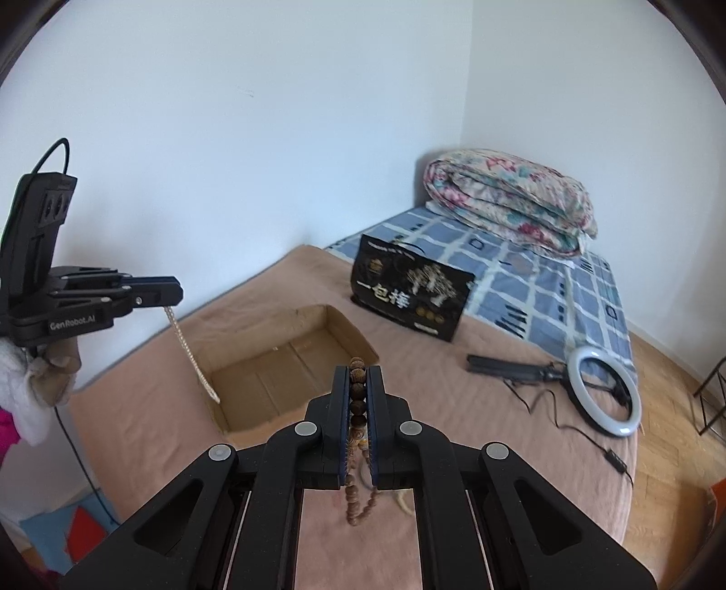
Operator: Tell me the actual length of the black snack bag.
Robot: 23.0 cm
